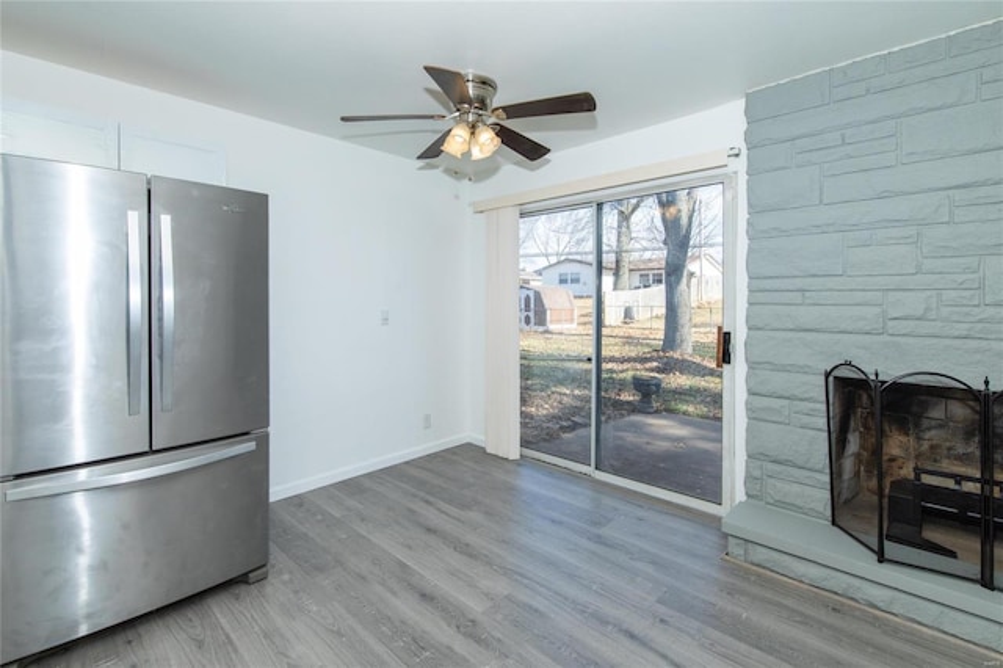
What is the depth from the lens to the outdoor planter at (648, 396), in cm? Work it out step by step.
Edge pixels: (646, 373), (646, 413)
Physical span across the line of sight ~ 29.4 cm
Span in pixels = 413 - 373 = 40 px
Focal length ~ 470 px
Depth = focal length * physical span / span in pixels = 470 * 29.4 / 40 = 345.4 cm
